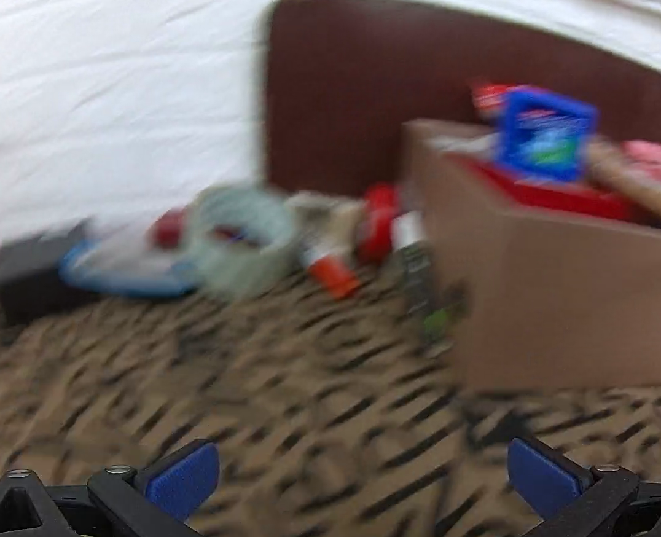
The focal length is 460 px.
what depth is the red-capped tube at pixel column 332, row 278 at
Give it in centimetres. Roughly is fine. 36cm
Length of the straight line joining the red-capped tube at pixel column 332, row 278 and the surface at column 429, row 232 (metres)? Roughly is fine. 0.08m
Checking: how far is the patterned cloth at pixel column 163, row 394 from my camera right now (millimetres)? 250mm
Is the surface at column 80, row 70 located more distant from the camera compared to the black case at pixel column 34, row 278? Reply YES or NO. YES
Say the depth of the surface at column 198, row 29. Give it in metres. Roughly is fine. 0.39m
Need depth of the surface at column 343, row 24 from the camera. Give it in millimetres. 390mm
